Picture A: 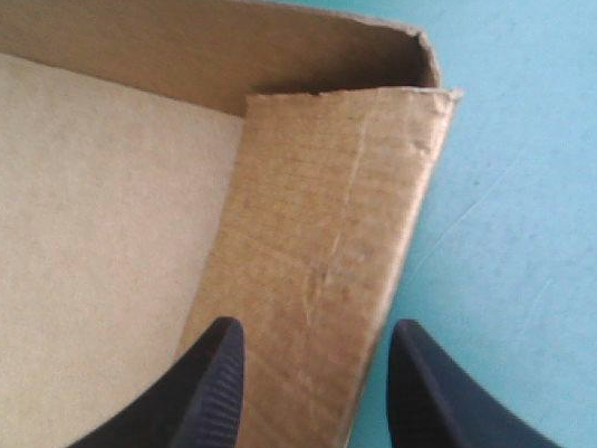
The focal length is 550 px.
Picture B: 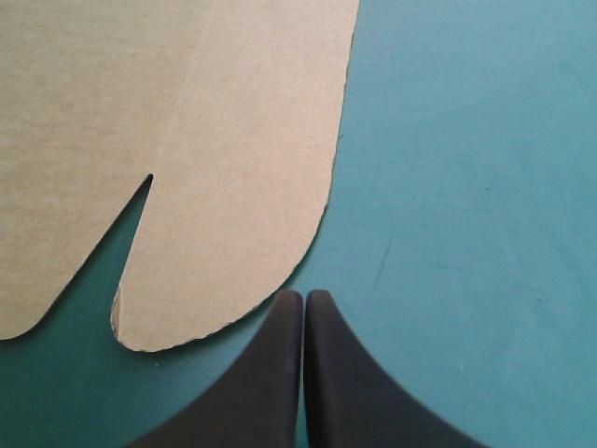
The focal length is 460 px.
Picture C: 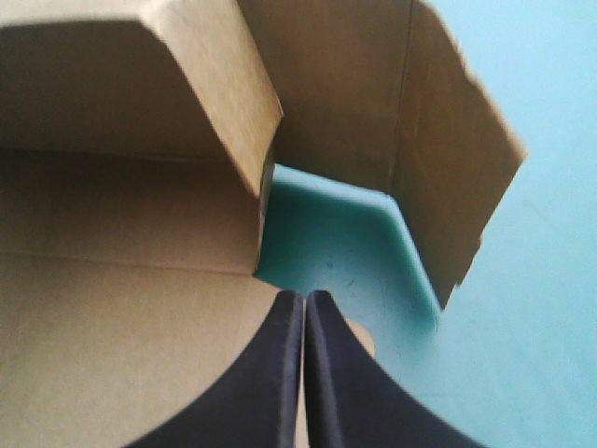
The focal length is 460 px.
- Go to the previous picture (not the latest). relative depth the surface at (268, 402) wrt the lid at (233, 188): -183 millimetres
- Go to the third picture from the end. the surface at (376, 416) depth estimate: 231 millimetres
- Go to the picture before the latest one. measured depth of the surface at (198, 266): 234 millimetres
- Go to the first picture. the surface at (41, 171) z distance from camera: 269 millimetres
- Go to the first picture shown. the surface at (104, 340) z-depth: 253 millimetres
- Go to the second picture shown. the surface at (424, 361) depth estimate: 216 millimetres
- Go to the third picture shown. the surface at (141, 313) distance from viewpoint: 348 millimetres
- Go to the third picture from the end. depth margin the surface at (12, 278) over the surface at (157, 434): 188 millimetres
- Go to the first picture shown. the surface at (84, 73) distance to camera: 268 millimetres
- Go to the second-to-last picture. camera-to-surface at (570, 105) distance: 282 millimetres
